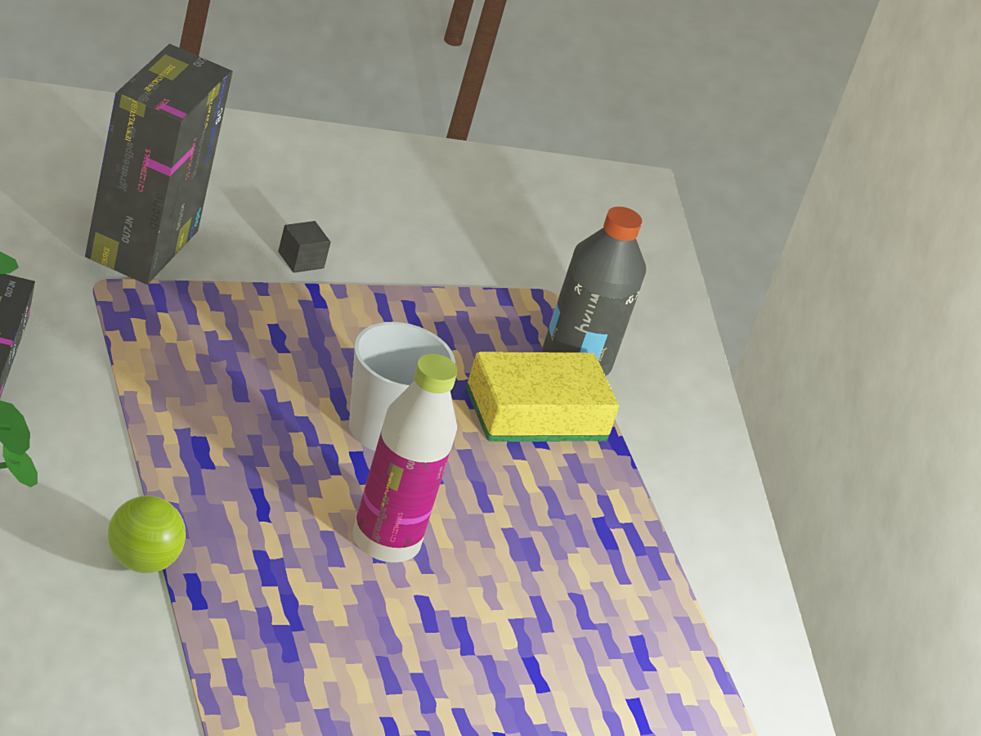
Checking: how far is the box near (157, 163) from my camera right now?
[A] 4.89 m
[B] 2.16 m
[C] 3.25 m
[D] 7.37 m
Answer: B
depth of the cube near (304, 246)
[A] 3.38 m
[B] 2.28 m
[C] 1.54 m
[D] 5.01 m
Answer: B
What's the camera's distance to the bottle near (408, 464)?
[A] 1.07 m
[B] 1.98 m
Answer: B
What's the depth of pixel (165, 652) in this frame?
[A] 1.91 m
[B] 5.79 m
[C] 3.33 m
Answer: A
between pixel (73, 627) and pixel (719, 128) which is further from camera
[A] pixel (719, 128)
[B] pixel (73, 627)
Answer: A
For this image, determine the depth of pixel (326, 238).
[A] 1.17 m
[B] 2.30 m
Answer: B
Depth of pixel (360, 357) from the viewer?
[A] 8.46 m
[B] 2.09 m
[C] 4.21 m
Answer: B
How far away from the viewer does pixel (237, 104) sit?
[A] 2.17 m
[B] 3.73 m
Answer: B
